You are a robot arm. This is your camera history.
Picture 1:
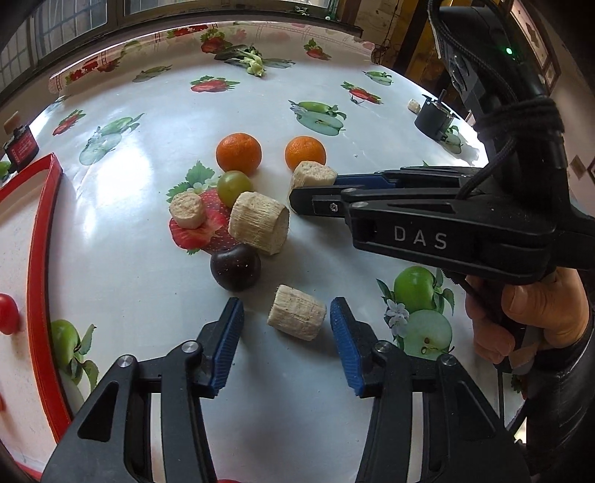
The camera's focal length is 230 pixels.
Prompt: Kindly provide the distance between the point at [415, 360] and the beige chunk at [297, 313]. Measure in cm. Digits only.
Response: 6.0

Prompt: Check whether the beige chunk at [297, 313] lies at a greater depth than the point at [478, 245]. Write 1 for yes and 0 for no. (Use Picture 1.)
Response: 1

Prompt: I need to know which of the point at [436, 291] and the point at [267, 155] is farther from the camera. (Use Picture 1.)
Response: point at [267, 155]

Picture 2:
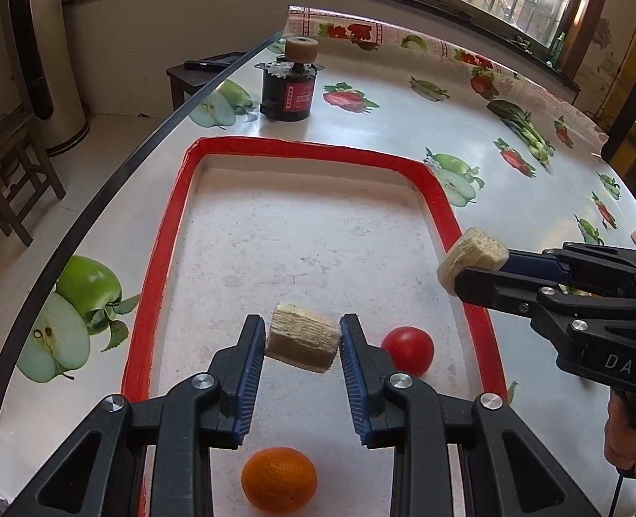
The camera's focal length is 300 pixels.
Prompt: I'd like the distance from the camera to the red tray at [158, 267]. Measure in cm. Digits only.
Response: 15.7

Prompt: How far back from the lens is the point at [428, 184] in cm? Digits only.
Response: 25.3

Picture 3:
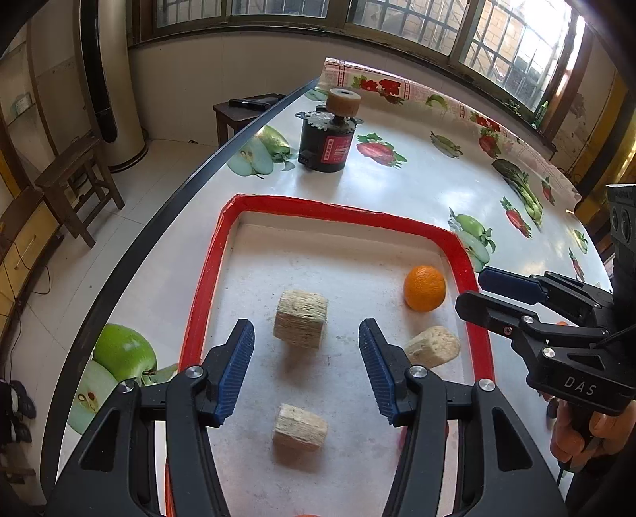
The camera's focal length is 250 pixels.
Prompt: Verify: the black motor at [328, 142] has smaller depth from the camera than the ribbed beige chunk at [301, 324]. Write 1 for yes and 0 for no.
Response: 0

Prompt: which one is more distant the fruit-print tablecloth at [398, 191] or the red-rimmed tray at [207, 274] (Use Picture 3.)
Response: fruit-print tablecloth

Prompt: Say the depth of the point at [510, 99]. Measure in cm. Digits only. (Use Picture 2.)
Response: 50.7

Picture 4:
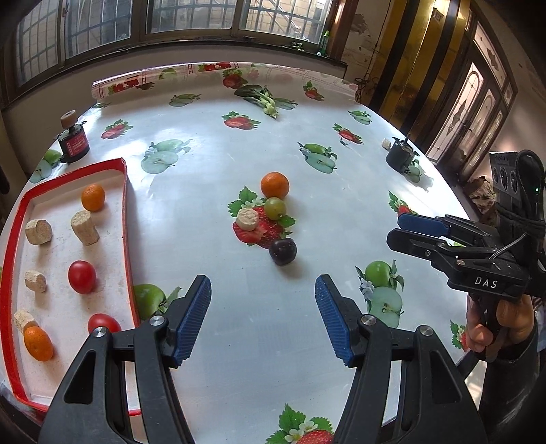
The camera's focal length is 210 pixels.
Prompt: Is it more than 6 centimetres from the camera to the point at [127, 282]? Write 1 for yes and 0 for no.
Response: 1

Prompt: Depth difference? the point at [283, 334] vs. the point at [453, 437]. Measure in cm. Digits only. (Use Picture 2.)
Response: 4.2

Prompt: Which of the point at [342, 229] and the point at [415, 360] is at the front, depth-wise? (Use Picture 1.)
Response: point at [415, 360]

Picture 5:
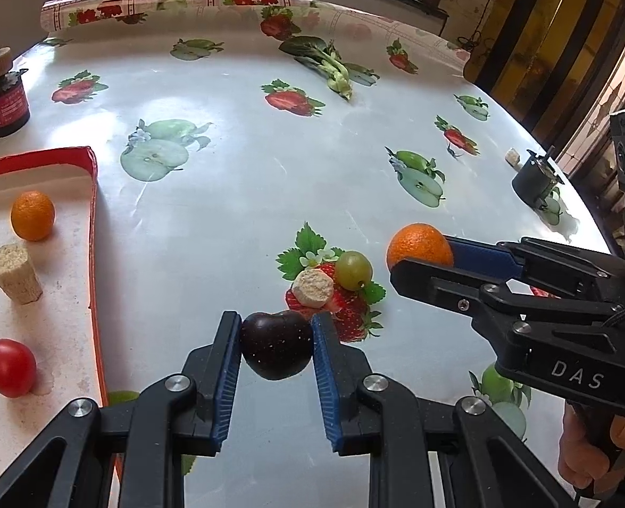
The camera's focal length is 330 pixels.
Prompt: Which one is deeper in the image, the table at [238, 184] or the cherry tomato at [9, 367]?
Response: table

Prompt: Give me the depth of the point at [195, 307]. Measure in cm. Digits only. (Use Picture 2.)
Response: 17.3

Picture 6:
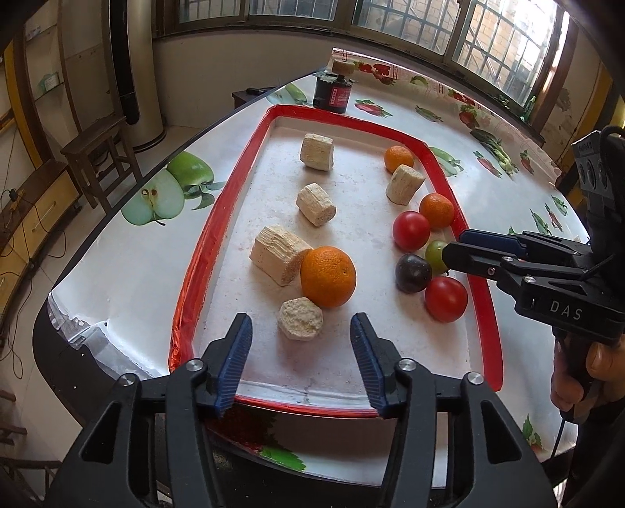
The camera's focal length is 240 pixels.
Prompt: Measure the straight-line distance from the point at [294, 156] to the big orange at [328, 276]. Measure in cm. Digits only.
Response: 16.3

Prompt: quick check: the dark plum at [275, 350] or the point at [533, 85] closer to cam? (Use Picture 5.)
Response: dark plum at [275, 350]

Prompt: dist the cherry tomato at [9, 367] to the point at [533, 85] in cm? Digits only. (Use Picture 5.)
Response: 168.3

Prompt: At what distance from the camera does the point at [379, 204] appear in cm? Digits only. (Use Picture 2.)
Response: 25.2

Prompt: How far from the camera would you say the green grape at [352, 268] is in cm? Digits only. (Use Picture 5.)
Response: 22.1

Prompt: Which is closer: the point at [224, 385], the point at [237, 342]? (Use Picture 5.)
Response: point at [224, 385]

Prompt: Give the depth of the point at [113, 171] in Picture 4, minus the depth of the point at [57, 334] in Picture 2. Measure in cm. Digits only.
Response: 11.3

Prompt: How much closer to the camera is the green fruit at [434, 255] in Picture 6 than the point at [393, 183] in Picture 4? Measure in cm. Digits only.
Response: 19.4

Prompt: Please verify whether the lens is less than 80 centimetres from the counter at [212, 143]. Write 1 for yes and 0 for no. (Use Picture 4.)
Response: 1

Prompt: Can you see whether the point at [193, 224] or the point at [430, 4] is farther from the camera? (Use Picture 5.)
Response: point at [430, 4]

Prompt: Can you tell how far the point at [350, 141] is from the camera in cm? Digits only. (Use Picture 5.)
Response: 34.6

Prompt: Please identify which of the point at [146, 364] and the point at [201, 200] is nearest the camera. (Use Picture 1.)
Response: point at [146, 364]

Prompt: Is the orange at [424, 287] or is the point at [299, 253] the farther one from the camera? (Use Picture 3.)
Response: point at [299, 253]

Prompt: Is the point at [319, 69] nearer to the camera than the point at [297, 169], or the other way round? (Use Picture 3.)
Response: point at [297, 169]

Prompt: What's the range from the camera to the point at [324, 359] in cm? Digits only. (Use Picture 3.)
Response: 15.0

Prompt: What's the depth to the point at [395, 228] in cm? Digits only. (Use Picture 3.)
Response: 20.0

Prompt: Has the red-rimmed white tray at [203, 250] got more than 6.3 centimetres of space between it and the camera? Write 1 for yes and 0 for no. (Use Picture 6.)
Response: 1

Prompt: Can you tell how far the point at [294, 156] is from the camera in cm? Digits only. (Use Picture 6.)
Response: 23.9

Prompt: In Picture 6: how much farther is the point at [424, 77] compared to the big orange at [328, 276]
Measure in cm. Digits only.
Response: 28.0

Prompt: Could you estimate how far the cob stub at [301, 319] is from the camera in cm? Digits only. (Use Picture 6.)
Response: 12.6

